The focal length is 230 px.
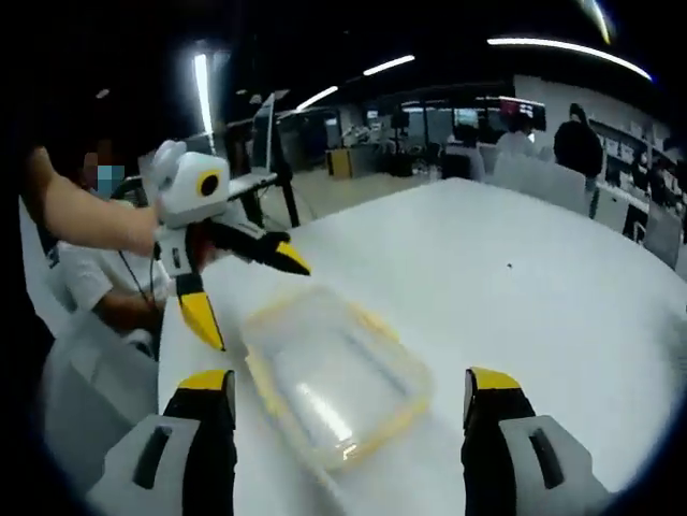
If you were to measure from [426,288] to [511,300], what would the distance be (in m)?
0.138

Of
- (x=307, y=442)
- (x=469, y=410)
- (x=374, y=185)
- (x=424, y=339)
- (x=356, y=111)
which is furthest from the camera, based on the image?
(x=356, y=111)

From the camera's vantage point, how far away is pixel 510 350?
0.204m

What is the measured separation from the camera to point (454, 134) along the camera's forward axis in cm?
350.6

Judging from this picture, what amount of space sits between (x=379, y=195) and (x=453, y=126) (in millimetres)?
2197

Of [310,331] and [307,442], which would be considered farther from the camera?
[310,331]

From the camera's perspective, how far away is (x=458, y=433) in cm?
14.6

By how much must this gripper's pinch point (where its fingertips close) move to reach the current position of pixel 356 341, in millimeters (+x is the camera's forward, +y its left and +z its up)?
(141, -1, -38)

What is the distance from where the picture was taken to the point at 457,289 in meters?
0.315

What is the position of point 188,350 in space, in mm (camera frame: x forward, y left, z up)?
(274, 247, -134)

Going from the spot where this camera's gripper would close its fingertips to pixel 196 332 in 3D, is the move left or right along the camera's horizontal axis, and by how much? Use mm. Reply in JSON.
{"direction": "left", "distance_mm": 126}

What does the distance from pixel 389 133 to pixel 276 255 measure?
5103 millimetres

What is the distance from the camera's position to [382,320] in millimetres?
290

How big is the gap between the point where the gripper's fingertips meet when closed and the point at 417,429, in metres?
0.115

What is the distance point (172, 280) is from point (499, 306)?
0.381 m

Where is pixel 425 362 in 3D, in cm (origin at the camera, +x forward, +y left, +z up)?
(22.4, -8.7, -10.8)

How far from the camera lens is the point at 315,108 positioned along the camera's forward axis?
438.3 centimetres

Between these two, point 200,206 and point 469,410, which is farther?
point 200,206

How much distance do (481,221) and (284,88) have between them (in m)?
5.131

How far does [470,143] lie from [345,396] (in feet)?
15.218

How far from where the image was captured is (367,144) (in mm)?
4678

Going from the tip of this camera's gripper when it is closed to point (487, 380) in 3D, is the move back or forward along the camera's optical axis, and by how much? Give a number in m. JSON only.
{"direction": "back", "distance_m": 0.047}

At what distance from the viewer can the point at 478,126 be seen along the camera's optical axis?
3.091 m

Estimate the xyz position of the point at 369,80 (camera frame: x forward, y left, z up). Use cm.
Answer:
(388.8, -52.9, 420.1)

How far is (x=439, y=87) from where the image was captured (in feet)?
10.369

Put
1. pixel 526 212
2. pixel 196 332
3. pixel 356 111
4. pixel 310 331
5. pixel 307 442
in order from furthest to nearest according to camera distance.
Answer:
pixel 356 111, pixel 526 212, pixel 310 331, pixel 307 442, pixel 196 332

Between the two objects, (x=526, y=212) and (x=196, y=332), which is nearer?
(x=196, y=332)
